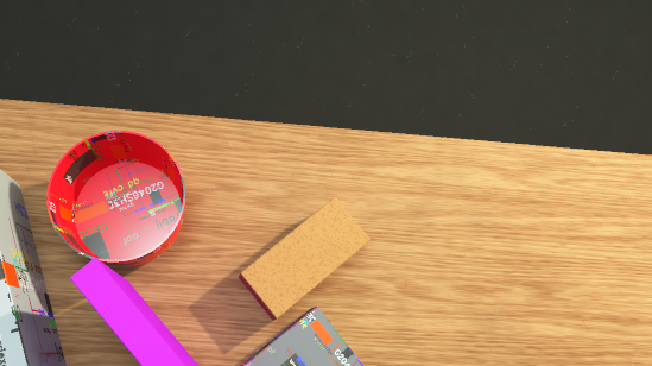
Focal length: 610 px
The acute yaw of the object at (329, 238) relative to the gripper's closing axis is 39°.
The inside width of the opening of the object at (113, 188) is 11 cm.
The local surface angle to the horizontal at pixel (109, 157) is 84°.
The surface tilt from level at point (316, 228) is 0°.
